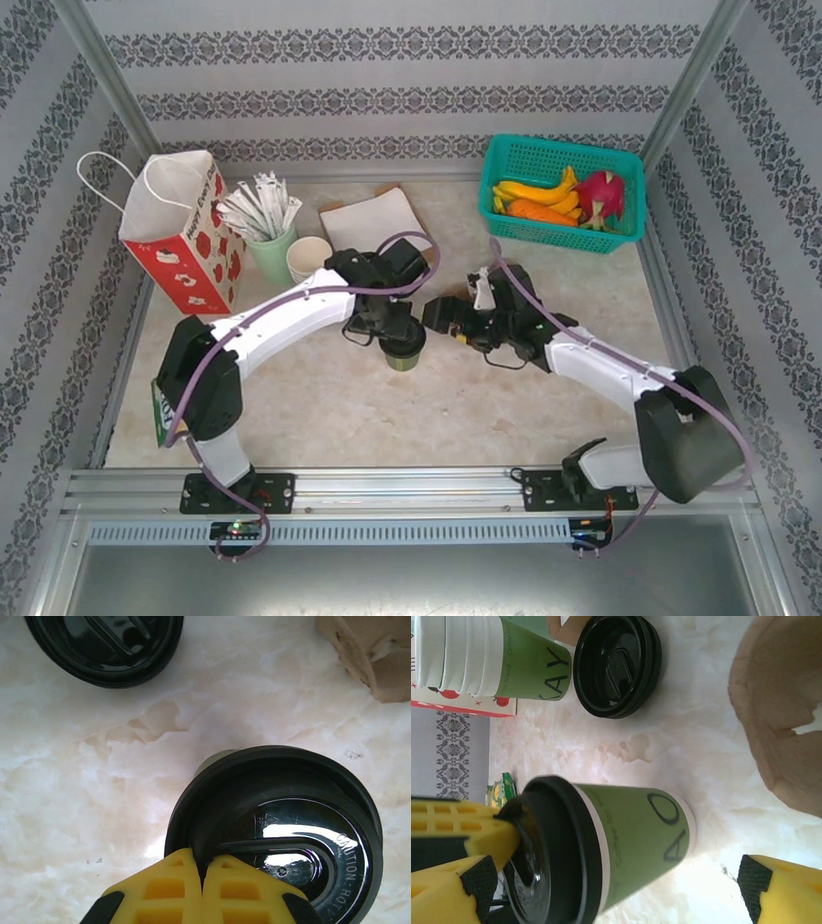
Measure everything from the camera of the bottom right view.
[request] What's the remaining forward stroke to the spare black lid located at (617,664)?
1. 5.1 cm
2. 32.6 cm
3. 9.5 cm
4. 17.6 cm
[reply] 4
